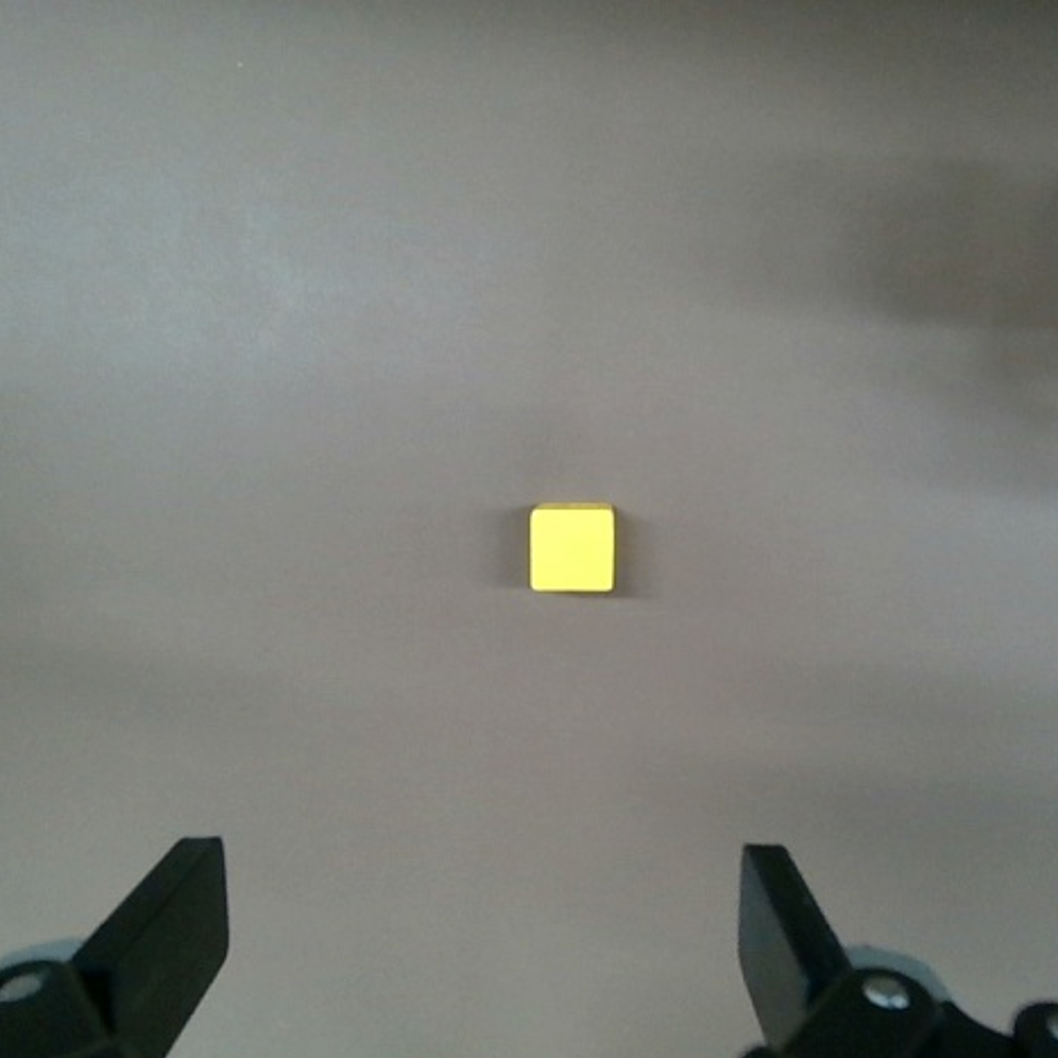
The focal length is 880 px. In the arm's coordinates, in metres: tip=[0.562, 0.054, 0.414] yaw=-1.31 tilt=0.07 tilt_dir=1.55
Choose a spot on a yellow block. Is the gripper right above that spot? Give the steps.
Yellow block: pixel (572, 551)
Where the gripper would land: (569, 585)
Offset right in the picture: about 0.002 m
Offset up in the picture: about 0.021 m
Picture right, in the arm's axes = (cos(yaw), sin(yaw)) = (cos(-1.31), sin(-1.31)) = (0.258, -0.966)
Picture up, in the arm's axes = (-sin(yaw), cos(yaw)) = (0.966, 0.258)
Move = offset right * picture right + offset up * picture up = 0.002 * (0.258, -0.966) + 0.021 * (0.966, 0.258) = (0.021, 0.003) m
New position = tip + move = (0.562, 0.054) + (0.021, 0.003) = (0.583, 0.057) m
Distance to move = sqrt(0.021^2 + 0.003^2) = 0.021 m
Lined up (within 0.02 m)? 0.021 >= 0.02, so no
